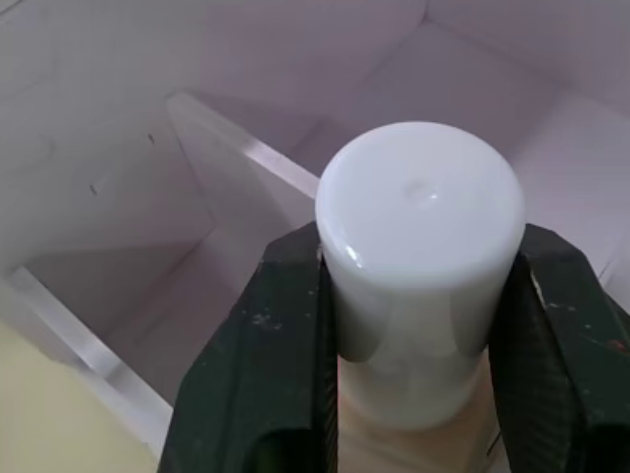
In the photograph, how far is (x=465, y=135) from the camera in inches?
3.24

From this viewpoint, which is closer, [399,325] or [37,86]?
[399,325]

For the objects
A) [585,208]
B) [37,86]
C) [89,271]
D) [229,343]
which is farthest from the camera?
[585,208]

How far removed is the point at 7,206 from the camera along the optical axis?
0.431 feet

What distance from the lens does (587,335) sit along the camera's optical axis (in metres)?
0.066

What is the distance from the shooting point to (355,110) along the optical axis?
225 mm

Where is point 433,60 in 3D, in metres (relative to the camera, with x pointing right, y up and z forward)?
(0.044, 0.066, 0.230)

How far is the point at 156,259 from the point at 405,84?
4.30 inches

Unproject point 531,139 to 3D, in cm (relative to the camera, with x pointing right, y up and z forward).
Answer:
(7.6, 3.4, 21.7)

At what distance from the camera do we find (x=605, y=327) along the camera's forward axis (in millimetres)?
67

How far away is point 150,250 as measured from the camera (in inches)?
7.09

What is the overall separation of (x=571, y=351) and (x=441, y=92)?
6.95 inches

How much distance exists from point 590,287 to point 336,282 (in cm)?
3.0

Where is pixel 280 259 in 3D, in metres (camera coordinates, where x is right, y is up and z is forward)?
(-0.004, -0.003, 0.083)

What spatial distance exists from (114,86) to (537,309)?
10.1 cm

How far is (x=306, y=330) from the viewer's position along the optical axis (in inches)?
2.78

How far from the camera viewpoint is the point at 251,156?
14.6 cm

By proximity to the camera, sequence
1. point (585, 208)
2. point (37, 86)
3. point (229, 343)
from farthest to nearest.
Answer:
1. point (585, 208)
2. point (37, 86)
3. point (229, 343)

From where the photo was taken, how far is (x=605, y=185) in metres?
0.205

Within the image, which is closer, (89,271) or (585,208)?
(89,271)

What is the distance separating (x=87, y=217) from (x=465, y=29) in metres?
0.151

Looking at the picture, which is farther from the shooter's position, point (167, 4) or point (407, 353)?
point (167, 4)

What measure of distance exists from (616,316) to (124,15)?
0.347ft
